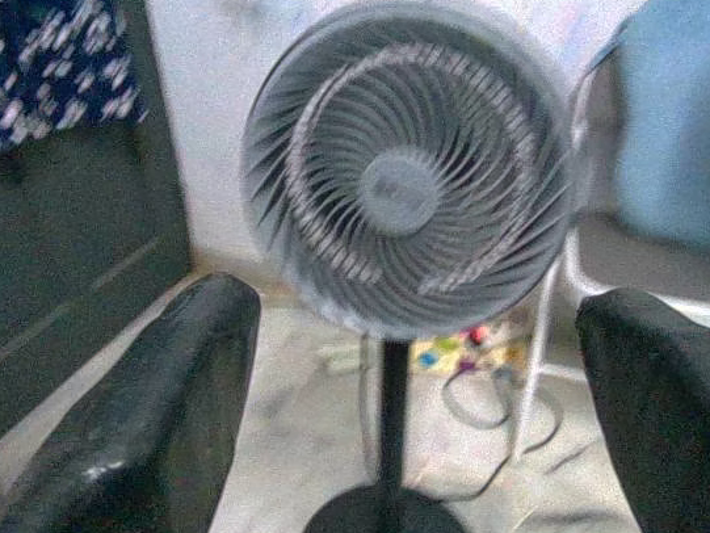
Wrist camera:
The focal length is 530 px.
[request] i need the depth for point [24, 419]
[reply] 1093 mm
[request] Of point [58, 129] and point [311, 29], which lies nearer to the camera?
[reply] Point [311, 29]
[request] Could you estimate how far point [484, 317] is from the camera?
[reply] 424 mm
